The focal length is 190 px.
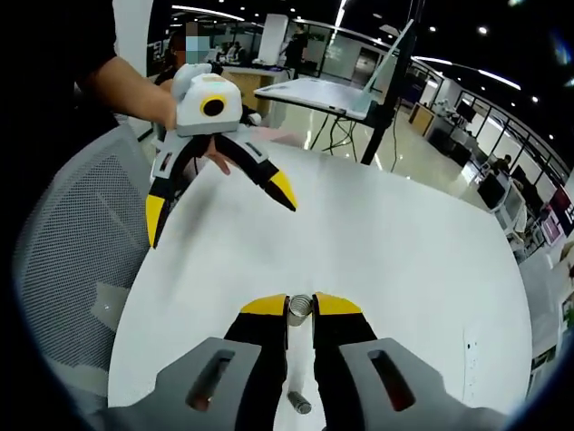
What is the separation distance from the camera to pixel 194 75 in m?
0.15

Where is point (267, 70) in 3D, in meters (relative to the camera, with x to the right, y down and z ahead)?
(-0.207, -1.382, 1.450)

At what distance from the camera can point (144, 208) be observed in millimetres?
248

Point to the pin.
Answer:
(297, 402)

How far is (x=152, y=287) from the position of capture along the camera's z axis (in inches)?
8.00

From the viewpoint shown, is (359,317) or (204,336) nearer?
(359,317)

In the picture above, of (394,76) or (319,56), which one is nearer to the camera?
(394,76)

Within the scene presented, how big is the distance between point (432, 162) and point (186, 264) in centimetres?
410.3

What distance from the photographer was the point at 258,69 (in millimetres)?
1442

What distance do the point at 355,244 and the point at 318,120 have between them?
288.6 cm

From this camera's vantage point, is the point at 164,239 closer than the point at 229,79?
Yes

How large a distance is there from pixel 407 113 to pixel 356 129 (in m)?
3.40

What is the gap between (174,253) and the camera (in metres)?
0.24

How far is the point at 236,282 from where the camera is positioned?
0.24 metres

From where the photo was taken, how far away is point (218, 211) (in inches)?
12.19

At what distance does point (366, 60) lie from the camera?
144.58 inches

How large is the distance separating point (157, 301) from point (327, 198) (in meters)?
0.34

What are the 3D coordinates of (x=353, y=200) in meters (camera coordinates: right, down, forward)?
(0.137, -0.032, 0.382)
